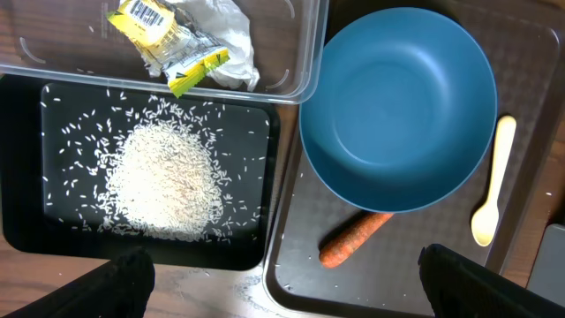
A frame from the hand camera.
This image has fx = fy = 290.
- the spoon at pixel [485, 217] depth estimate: 35.6 cm
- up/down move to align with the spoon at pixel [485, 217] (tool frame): down by 15.0 cm
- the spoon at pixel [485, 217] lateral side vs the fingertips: right
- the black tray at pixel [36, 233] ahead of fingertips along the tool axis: 17.8 cm
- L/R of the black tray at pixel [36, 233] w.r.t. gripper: left
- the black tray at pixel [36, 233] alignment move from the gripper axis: left by 27.9 cm; down by 14.4 cm
